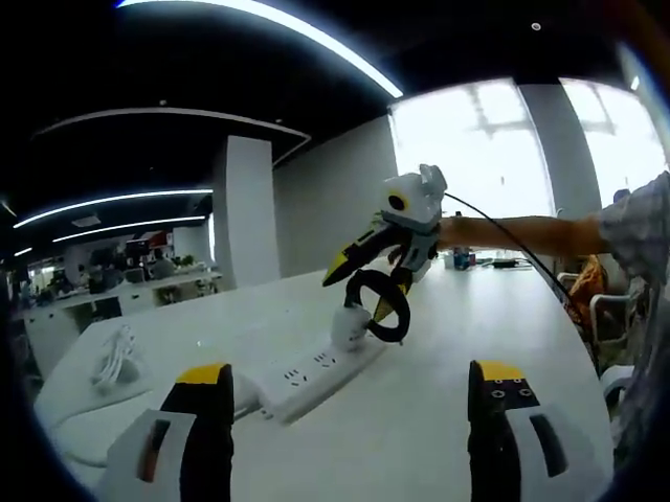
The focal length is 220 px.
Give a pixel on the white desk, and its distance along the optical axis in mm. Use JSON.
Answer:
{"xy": [440, 397], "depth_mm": 173}

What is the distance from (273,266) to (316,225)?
0.902 meters

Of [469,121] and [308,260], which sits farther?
[308,260]

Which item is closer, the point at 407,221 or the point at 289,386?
the point at 289,386

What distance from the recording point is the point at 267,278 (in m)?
2.926

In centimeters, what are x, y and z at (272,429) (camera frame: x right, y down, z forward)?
(-6.7, 15.3, 15.3)

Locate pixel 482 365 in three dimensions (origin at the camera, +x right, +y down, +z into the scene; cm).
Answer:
(6.7, 5.0, 8.5)

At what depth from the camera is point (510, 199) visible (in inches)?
65.64

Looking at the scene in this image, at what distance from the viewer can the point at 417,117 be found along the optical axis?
6.921 feet

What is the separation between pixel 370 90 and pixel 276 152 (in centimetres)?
194.1

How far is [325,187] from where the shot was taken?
3145 millimetres

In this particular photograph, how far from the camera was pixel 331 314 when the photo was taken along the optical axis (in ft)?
1.627

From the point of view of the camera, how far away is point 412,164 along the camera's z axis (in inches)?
89.80

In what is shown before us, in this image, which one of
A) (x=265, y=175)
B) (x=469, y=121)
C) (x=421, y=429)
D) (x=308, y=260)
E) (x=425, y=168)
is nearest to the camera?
(x=421, y=429)

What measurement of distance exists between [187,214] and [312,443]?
554.2 cm

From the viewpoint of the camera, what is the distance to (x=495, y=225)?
0.914 ft

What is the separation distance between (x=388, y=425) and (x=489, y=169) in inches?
94.17

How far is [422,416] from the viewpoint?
0.503 feet
